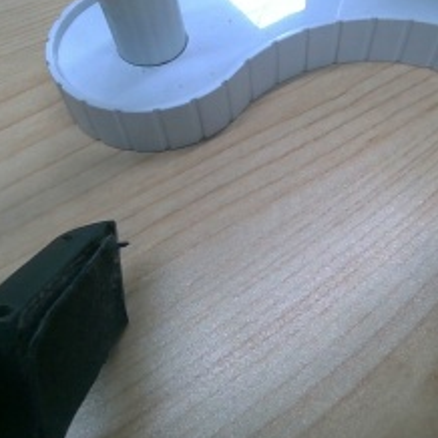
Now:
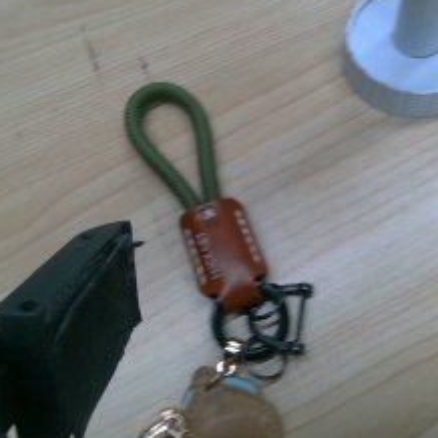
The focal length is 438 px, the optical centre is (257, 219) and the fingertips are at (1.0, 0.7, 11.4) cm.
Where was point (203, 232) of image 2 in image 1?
out of view
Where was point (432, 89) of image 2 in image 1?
[158, 104]
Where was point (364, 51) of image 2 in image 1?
[70, 62]
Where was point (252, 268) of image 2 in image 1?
out of view
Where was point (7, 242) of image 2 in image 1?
out of view
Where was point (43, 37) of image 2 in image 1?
out of view
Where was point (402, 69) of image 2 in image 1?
[123, 82]
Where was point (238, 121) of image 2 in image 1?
out of view
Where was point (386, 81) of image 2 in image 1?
[90, 97]
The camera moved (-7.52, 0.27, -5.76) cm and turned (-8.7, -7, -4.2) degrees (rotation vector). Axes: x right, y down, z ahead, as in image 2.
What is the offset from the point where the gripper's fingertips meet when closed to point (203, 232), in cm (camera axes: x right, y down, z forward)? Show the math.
In image 1: out of view, so can't triangulate
Depth by eye: about 15.4 cm
Right of the camera = (x - centre x) * depth / focal length = (203 - 257) * 15.4 / 438 = -1.9 cm
Down from the camera = (y - centre y) * depth / focal length = (232 - 219) * 15.4 / 438 = 0.5 cm
From the fingertips = (right, down, depth) - fingertips = (-1.9, 0.5, 15.4) - (1.0, 0.7, 11.4) = (-2.9, -0.2, 4.0) cm
Between the fingers? no
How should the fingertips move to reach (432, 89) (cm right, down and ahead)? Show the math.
In image 1: (158, 104)
Lens distortion: small
With the camera's turn undone = (158, 104) rotated by (8.7, 7, 4.2) degrees = (221, 27)
Parallax in x = 221 - 432 = -211 px
Pixels from centre = 221 - 257 = -36 px
Depth = (focal length * move right - pixels from centre * move ahead) / parallax = (438 * (-7.52) - (-36) * (-5.76)) / (-211) = (-3293.76 - 207.36) / (-211) = -3501.12 / (-211) = 16.6 cm
Right of the camera = (x - centre x) * depth / focal length = (432 - 257) * 16.6 / 438 = 6.6 cm
Down from the camera = (y - centre y) * depth / focal length = (89 - 219) * 16.6 / 438 = -4.9 cm
From the fingertips = (right, down, depth) - fingertips = (6.6, -4.9, 16.6) - (1.0, 0.7, 11.4) = (5.6, -5.6, 5.2) cm
Between the fingers? no
